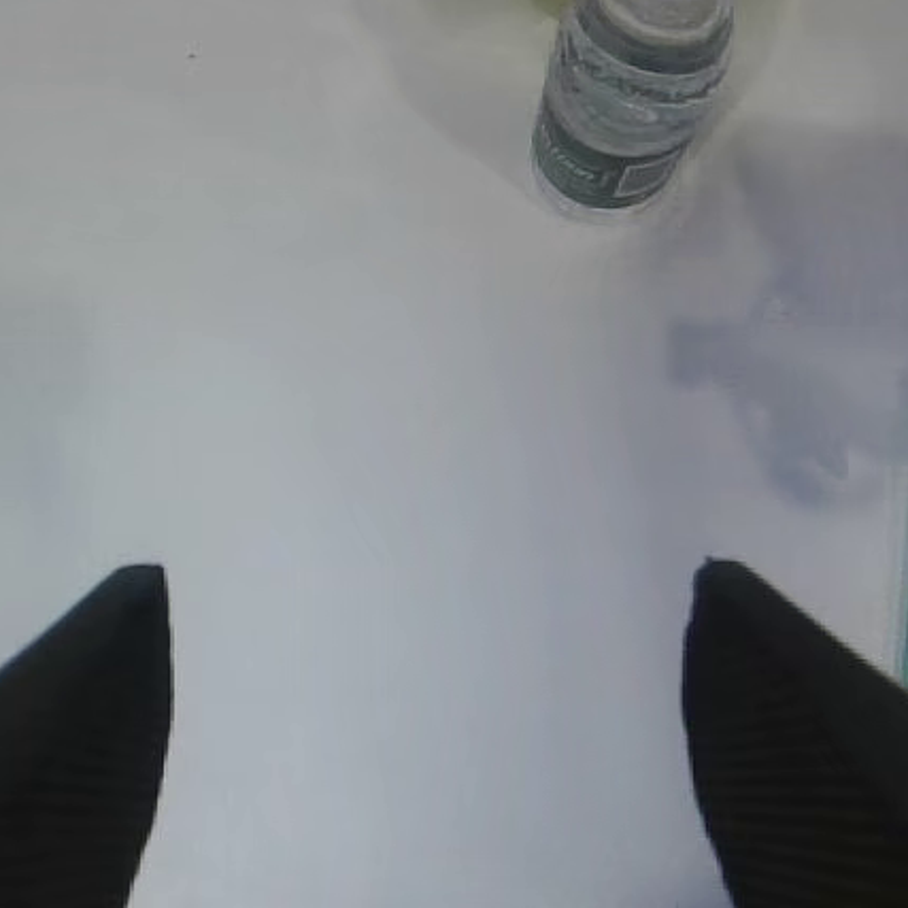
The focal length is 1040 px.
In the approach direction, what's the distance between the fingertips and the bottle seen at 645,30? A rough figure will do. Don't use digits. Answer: Twenty-three centimetres.
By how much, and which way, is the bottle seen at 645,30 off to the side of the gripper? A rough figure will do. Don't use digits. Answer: Seven centimetres right.
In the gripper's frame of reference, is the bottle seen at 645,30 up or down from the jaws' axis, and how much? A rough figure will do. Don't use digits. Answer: Five centimetres up.
